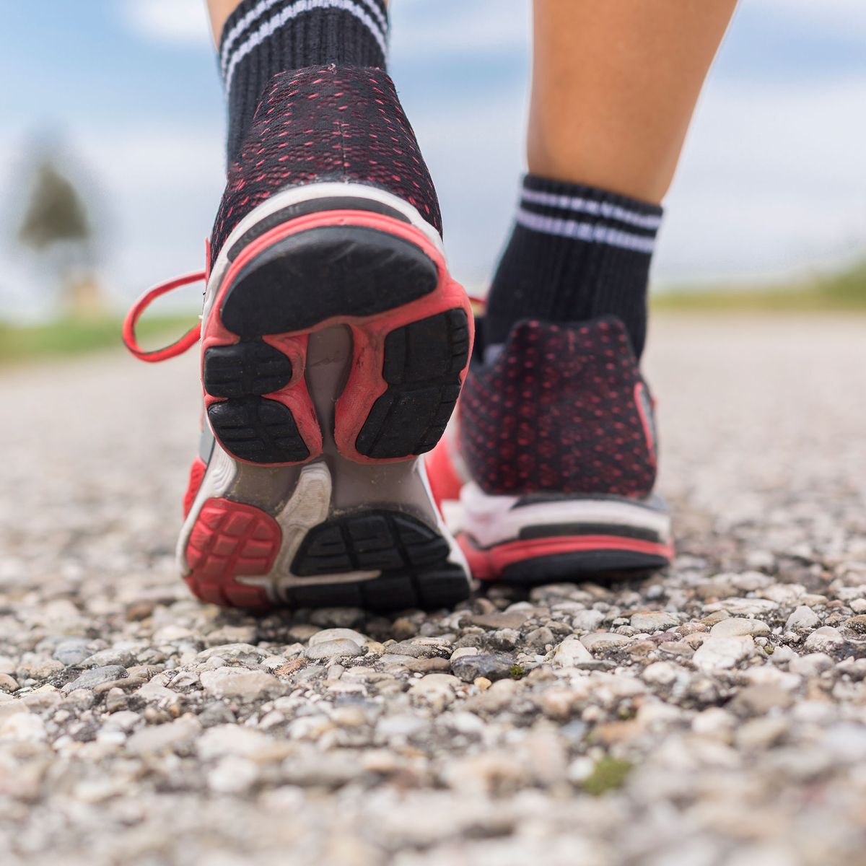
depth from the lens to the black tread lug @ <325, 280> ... 39 cm.
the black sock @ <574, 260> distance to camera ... 53 cm.
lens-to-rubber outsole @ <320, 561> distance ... 48 cm.
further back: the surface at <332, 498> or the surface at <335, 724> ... The surface at <332, 498>.
